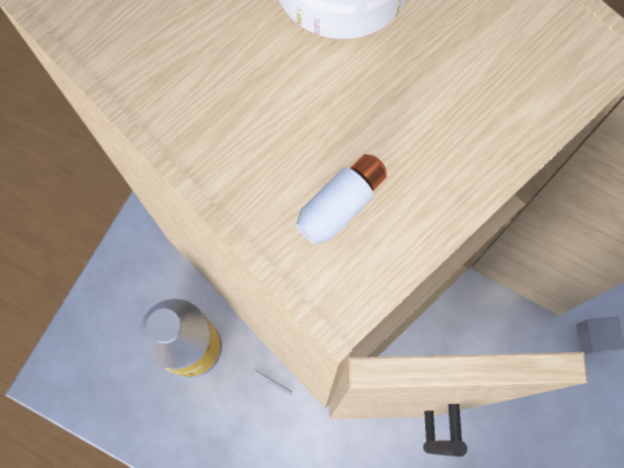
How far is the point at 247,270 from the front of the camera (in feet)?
1.25

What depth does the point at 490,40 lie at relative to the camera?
39.7 centimetres

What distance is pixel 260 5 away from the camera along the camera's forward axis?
15.84 inches

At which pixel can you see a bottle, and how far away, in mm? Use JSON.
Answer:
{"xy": [179, 338], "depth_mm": 703}

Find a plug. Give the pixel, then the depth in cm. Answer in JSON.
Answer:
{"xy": [340, 199], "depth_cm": 35.2}

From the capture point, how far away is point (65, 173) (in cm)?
163.7

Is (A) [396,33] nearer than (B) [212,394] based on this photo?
Yes

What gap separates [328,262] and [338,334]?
0.04 m

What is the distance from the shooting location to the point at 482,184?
375 mm

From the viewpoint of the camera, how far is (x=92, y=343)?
0.85 meters

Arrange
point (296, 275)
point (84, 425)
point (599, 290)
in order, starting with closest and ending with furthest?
1. point (296, 275)
2. point (599, 290)
3. point (84, 425)

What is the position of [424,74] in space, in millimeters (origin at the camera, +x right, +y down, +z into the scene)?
(58, -82, 391)

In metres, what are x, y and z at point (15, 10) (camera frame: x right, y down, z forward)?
(-0.157, -0.118, 0.402)

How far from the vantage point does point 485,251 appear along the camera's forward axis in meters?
0.80

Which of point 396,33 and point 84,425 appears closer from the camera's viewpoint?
point 396,33

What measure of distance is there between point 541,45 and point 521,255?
382 millimetres

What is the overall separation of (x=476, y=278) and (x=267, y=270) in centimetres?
54.6

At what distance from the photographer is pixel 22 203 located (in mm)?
1619

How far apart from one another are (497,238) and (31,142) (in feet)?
4.02
